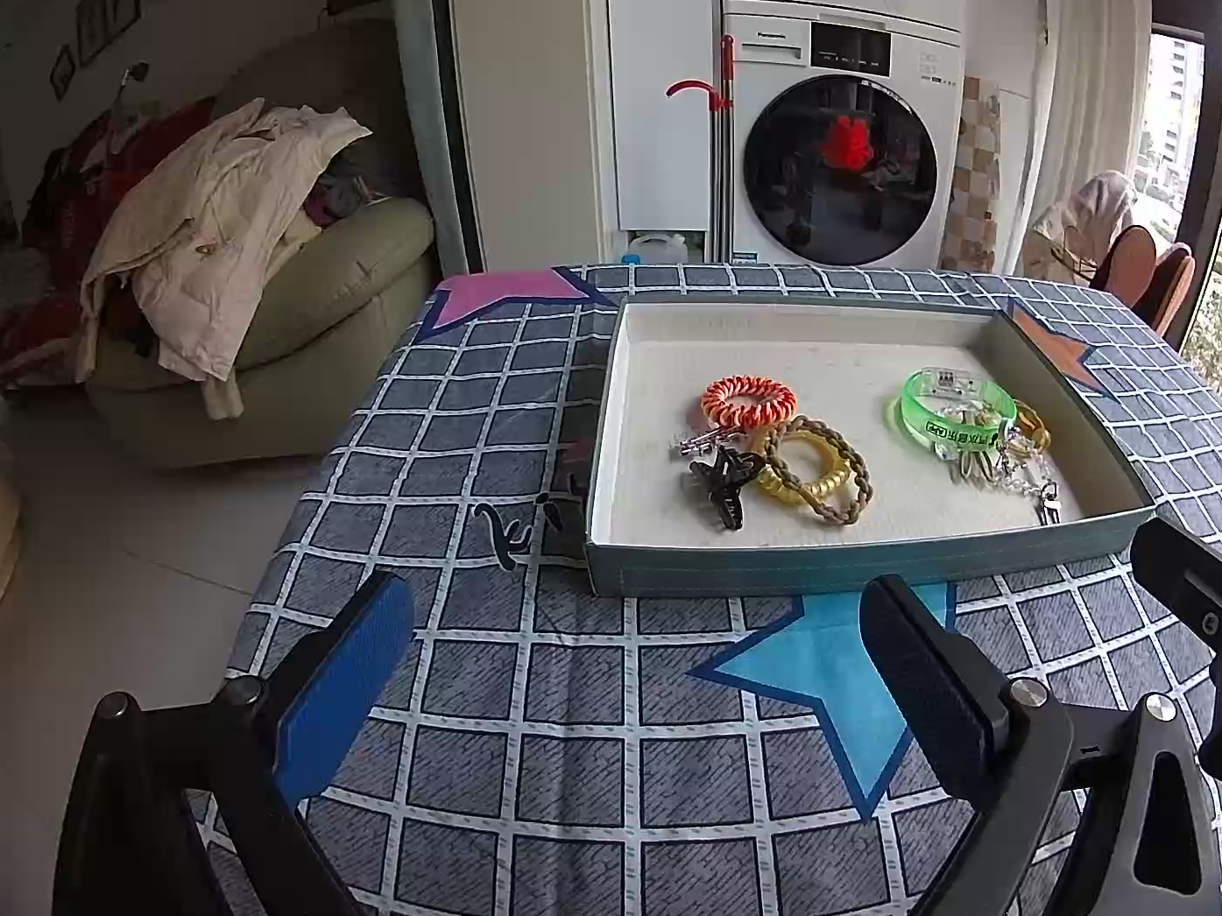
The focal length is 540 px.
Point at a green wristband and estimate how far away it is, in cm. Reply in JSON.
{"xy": [934, 381], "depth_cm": 30.2}
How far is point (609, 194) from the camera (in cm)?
111.5
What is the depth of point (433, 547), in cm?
24.3
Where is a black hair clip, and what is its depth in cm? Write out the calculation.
Position in the image: (734, 468)
Edges: (711, 499), (762, 468)
Apparent span = sqrt((762 - 711)^2 + (499 - 468)^2) = 60 px
Physical span: about 2.8 cm
Depth = focal length * physical span / apparent span = 540 * 2.8 / 60 = 25.2 cm
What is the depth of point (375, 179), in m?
1.039
